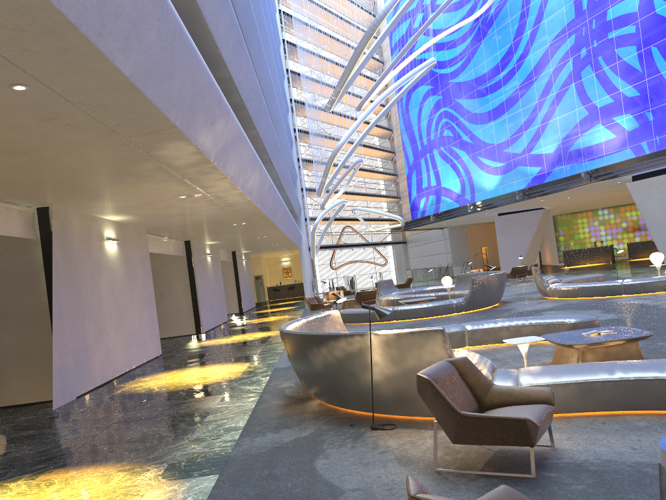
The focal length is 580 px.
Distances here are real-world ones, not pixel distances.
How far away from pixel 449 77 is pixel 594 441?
1485 inches

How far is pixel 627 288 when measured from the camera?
15357 millimetres

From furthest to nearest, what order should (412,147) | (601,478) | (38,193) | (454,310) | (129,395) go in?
(412,147) > (454,310) > (129,395) > (38,193) > (601,478)

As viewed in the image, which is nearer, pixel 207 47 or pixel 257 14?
pixel 207 47

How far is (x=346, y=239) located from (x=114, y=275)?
140ft

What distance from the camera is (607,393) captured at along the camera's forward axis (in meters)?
5.34

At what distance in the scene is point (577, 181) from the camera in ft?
92.1

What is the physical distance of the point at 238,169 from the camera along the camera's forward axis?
10357 mm

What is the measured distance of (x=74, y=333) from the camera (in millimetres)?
10461

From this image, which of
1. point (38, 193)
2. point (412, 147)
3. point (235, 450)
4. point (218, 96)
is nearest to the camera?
point (235, 450)

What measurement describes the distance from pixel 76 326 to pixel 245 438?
5.85 metres

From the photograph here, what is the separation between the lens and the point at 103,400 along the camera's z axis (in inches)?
380

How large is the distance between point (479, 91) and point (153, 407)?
32774mm

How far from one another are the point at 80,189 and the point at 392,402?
20.2 ft

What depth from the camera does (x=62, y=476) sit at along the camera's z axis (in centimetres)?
567

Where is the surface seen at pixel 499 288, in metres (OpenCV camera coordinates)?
(4.95, 0.54, 17.10)

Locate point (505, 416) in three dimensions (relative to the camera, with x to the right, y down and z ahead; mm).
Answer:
(1236, 1053, 4142)

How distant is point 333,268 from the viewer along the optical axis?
6487 centimetres

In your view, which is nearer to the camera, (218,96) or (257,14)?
(218,96)

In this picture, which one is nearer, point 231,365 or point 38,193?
point 38,193

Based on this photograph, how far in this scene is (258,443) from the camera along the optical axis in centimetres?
594

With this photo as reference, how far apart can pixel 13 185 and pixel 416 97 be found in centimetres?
3912

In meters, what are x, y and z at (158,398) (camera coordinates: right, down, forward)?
(-2.78, 2.06, 9.19)
